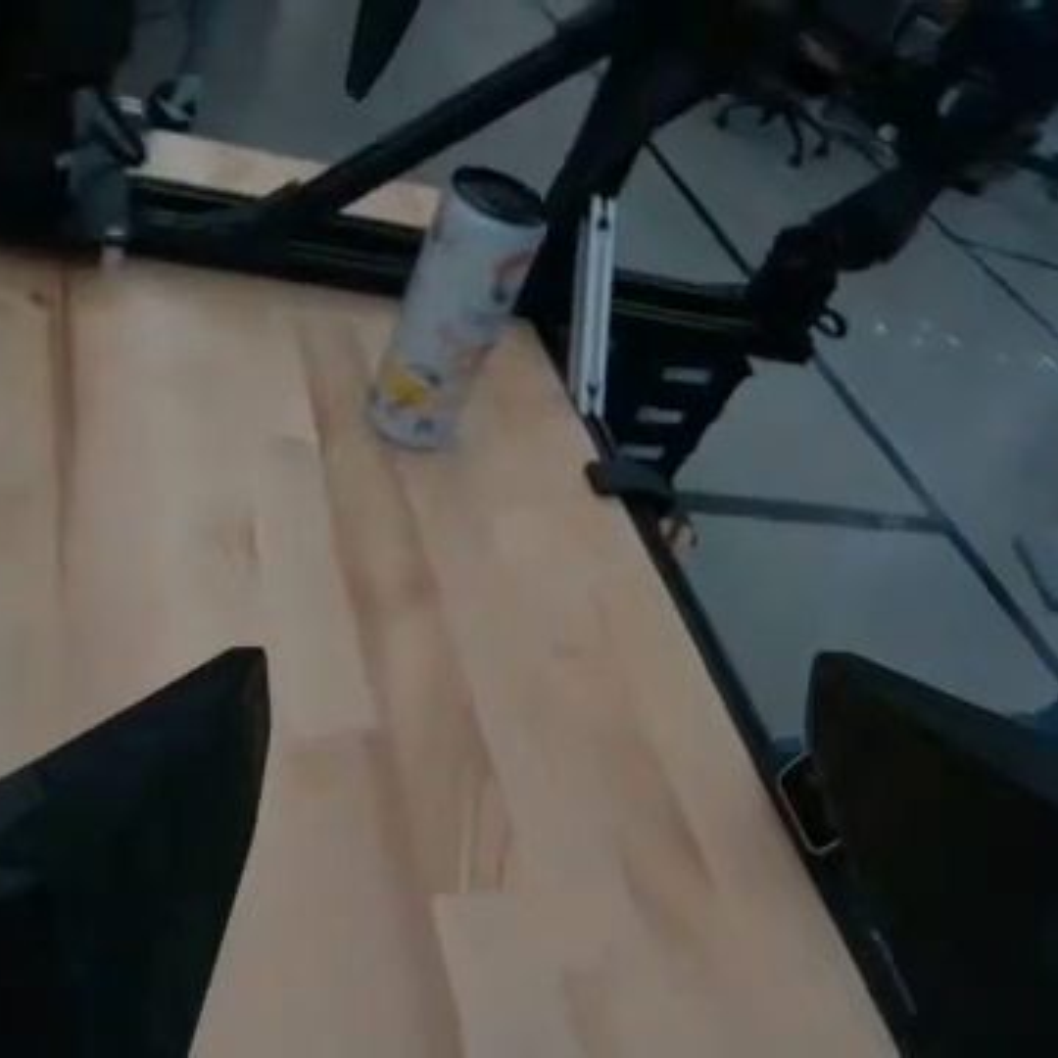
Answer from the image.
- the can overall length: 16.2 centimetres
- the can range from camera: 47.7 centimetres
- gripper opening for the can: 5.6 centimetres
